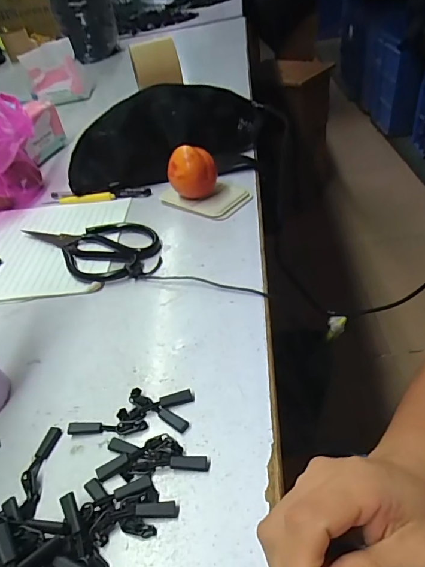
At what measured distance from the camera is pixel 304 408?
654 mm

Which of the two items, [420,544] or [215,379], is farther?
[215,379]

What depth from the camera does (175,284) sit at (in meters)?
0.394

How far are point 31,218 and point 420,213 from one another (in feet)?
5.666

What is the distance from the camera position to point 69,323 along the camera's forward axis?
38.5 cm

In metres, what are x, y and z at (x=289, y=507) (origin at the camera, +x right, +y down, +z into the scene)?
(0.033, 0.097, 0.163)

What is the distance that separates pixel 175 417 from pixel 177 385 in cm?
3.1

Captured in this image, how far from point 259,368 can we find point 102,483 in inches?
5.44

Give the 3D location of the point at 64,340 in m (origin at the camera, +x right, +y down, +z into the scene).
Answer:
(-0.135, 0.053, 0.367)

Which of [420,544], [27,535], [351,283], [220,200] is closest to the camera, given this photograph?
[420,544]

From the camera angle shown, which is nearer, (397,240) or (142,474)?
(142,474)

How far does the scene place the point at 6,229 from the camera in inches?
20.82

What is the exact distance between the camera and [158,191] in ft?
1.805

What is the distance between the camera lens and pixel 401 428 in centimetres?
24.7

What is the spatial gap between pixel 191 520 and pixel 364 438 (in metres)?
1.115

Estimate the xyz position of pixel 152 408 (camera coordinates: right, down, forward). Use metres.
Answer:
(-0.044, 0.092, 0.288)

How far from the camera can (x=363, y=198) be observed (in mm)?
1943

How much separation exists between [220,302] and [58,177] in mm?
398

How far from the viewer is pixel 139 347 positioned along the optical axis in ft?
1.124

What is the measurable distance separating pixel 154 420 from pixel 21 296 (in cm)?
22.1

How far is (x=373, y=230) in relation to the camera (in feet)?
5.952

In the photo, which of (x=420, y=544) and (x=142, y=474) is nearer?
(x=420, y=544)

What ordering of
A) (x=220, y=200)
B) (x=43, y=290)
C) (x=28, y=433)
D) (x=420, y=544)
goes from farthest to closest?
(x=220, y=200) → (x=43, y=290) → (x=28, y=433) → (x=420, y=544)
